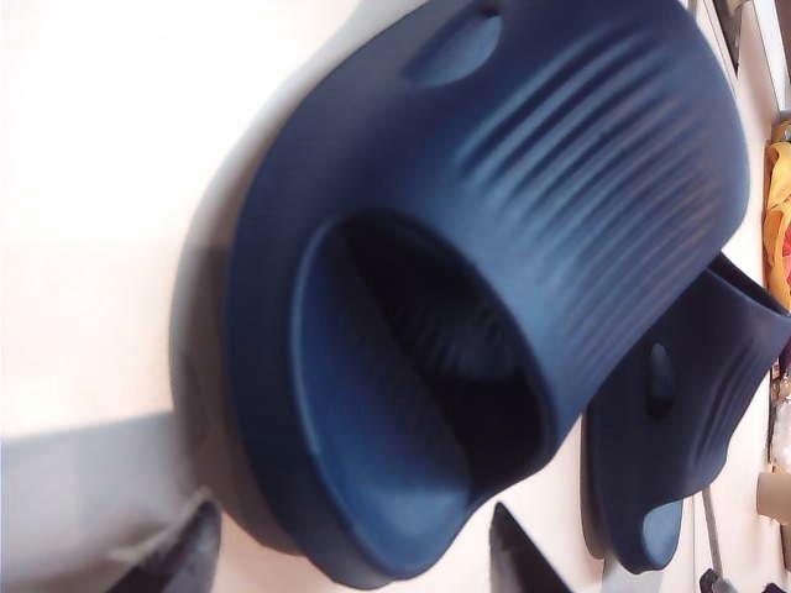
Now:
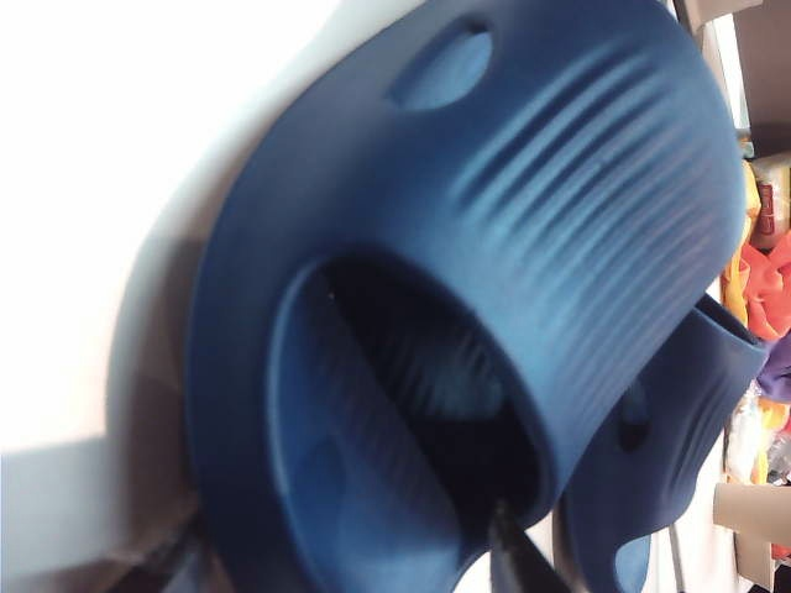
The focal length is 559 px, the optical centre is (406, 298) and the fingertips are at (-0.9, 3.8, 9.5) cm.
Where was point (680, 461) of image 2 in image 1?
[707, 429]
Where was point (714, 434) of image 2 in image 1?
[743, 402]
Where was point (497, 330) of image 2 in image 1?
[496, 283]
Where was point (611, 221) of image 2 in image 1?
[610, 187]
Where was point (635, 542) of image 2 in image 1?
[664, 510]
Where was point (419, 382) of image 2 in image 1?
[434, 342]
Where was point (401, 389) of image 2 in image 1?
[415, 346]
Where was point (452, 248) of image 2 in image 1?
[455, 209]
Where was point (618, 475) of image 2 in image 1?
[645, 442]
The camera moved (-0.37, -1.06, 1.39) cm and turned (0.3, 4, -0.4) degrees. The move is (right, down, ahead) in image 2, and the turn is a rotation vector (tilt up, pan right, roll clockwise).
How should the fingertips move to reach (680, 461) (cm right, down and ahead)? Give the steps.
Match in image 1: (707, 429)
Lens distortion: small
Corrected for the turn = (707, 429) rotated by (-0.3, -4, 0.4) degrees = (658, 429)
Disparity in y = 429 - 461 = -32 px
Pixels from centre = 429 - 298 = 131 px
Depth = (focal length * move down - pixels from centre * move ahead) / disparity = (559 * (-1.06) - 131 * 1.39) / (-32) = (-592.54 - 182.09) / (-32) = -774.63 / (-32) = 24.2 cm
Right of the camera = (x - centre x) * depth / focal length = (680 - 406) * 24.2 / 559 = 11.9 cm
Down from the camera = (y - centre y) * depth / focal length = (461 - 298) * 24.2 / 559 = 7.1 cm
Offset = (right, down, depth) - fingertips = (11.9, 7.1, 24.2) - (-0.9, 3.8, 9.5) = (12.8, 3.3, 14.7) cm
Would closing now pinch that exact spot? no
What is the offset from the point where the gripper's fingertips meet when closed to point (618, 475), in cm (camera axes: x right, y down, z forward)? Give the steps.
Match in image 1: (645, 442)
Lens distortion: small
Corrected for the turn = (645, 442) rotated by (-0.3, -4, 0.4) degrees = (599, 443)
Disparity in y = 443 - 475 = -32 px
Pixels from centre = 443 - 298 = 145 px
Depth = (focal length * move down - pixels from centre * move ahead) / disparity = (559 * (-1.06) - 145 * 1.39) / (-32) = (-592.54 - 201.55) / (-32) = -794.09 / (-32) = 24.8 cm
Right of the camera = (x - centre x) * depth / focal length = (618 - 406) * 24.8 / 559 = 9.4 cm
Down from the camera = (y - centre y) * depth / focal length = (475 - 298) * 24.8 / 559 = 7.9 cm
Offset = (right, down, depth) - fingertips = (9.4, 7.9, 24.8) - (-0.9, 3.8, 9.5) = (10.3, 4.1, 15.3) cm
Would closing now pinch that exact spot? no
